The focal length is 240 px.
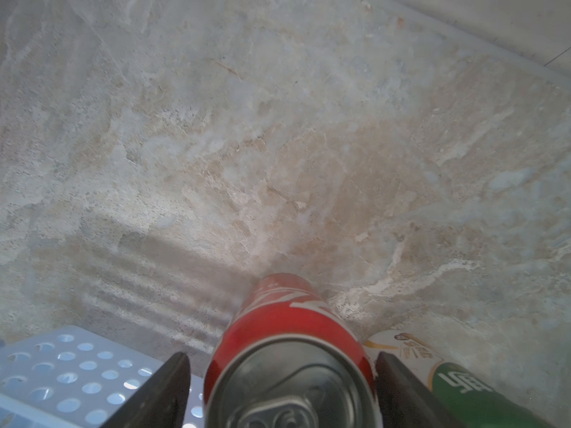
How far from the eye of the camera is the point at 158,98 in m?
0.20

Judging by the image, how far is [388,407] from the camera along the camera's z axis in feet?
0.27

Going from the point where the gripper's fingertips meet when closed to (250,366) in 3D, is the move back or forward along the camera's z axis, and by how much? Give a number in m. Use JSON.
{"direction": "back", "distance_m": 0.017}

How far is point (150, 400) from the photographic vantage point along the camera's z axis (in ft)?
0.21

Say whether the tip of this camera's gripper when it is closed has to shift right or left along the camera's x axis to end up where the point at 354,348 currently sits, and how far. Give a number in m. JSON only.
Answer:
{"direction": "right", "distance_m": 0.025}

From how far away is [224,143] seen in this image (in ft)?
0.65

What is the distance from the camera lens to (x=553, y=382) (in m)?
0.19

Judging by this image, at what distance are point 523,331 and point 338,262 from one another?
0.16 meters

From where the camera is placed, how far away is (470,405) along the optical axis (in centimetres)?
10.1

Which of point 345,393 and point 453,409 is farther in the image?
point 453,409

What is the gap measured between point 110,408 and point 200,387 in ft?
0.20

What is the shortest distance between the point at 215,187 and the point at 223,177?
0.033ft

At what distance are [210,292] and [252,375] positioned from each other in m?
0.12

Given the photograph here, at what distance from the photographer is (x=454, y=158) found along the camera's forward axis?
202mm

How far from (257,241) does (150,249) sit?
8.5 centimetres

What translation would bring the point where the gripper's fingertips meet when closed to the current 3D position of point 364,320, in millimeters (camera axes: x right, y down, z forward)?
(63, 23, 95)

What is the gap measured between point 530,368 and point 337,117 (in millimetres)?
241

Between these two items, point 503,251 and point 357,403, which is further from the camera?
point 503,251

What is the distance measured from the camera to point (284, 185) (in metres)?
0.20

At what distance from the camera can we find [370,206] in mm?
196

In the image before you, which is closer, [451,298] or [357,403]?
[357,403]

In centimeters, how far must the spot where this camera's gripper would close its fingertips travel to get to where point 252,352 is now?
2.4

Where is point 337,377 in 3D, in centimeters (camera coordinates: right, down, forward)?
(1.7, 4.9, 7.5)

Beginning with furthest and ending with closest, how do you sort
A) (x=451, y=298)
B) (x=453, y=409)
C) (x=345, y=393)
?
1. (x=451, y=298)
2. (x=453, y=409)
3. (x=345, y=393)

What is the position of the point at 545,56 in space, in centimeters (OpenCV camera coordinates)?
(20.7, -11.7, 20.3)

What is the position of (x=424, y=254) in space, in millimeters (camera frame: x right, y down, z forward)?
(111, 31, 193)

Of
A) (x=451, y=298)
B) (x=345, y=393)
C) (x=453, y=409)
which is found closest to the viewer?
(x=345, y=393)
